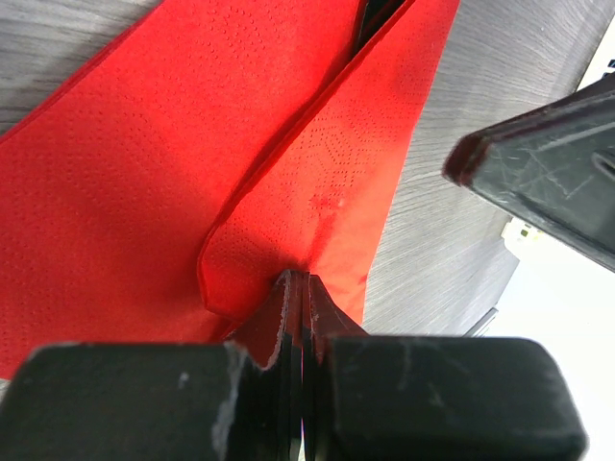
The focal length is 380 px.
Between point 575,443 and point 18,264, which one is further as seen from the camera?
point 18,264

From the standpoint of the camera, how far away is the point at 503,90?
0.756 feet

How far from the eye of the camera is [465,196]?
0.892ft

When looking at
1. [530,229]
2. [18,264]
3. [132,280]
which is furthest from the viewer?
[530,229]

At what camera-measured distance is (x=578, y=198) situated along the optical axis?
0.335ft

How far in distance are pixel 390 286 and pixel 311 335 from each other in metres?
0.174

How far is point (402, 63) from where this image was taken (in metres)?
0.129

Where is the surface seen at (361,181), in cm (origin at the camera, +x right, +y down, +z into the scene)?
(2.1, -2.0, 14.6)

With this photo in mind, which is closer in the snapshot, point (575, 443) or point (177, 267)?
point (575, 443)

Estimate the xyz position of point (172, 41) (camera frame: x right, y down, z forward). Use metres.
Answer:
(-0.029, -0.040, 0.079)

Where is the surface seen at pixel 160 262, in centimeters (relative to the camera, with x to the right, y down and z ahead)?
(-4.0, 0.8, 10.3)

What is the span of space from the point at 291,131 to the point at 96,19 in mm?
57

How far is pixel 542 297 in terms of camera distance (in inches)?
26.22

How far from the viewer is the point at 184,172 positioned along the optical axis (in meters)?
0.095

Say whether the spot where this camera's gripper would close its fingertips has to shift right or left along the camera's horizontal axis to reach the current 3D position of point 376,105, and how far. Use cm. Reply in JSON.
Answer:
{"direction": "right", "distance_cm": 2.7}

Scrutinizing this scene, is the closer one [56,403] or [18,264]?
[56,403]

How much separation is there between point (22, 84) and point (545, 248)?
1.432 feet

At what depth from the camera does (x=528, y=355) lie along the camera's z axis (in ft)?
0.109

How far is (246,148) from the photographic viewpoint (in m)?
0.106

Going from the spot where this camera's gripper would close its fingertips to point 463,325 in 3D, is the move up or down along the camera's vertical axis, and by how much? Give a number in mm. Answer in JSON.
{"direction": "down", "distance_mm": 114}

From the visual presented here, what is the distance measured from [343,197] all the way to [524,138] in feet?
0.213

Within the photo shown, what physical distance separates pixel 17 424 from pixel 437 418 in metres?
0.033

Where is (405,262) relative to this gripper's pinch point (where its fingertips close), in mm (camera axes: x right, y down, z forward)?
(66, 1, 97)

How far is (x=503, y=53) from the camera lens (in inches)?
8.08

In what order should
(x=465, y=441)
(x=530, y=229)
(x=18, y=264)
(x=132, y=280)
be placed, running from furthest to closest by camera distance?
(x=530, y=229), (x=132, y=280), (x=18, y=264), (x=465, y=441)

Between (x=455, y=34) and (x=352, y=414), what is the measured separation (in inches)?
6.90

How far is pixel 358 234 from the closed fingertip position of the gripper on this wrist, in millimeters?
34
